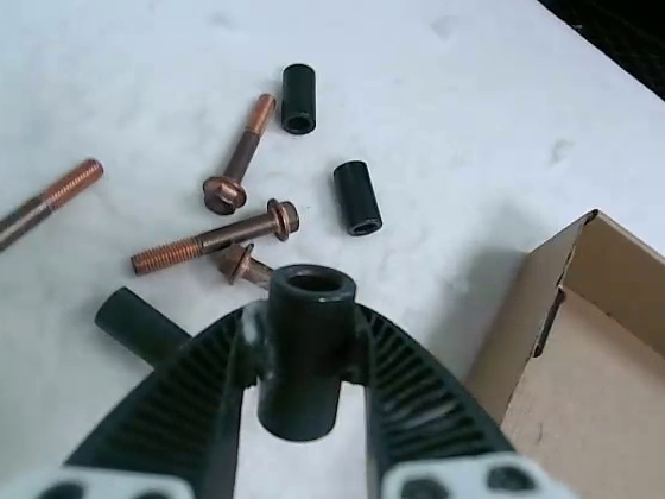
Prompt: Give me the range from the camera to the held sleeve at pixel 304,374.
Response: 122 mm.

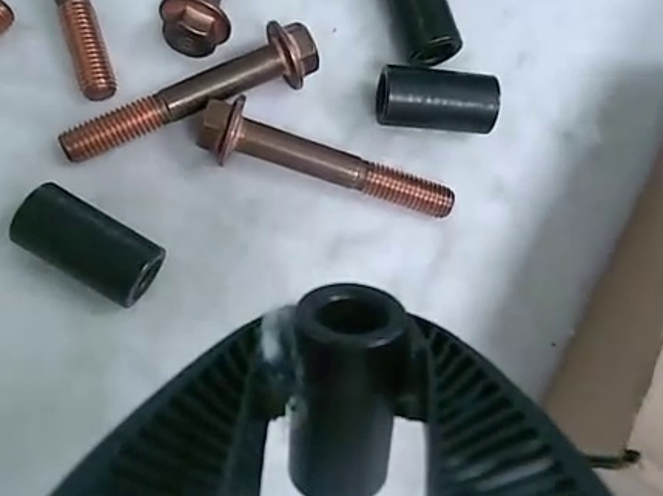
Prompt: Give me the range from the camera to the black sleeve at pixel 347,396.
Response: 117 mm.

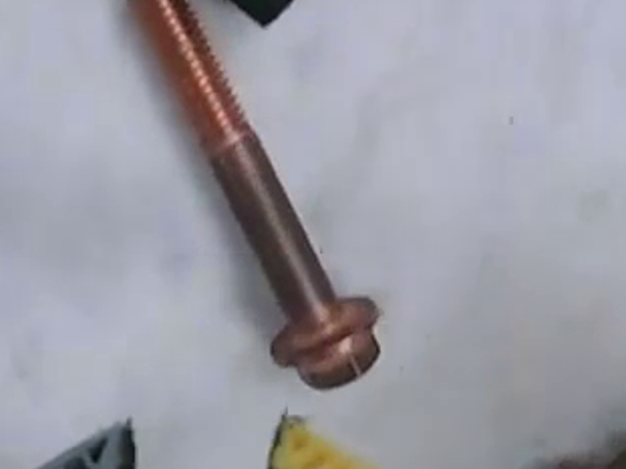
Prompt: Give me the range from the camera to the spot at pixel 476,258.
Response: 170 mm.

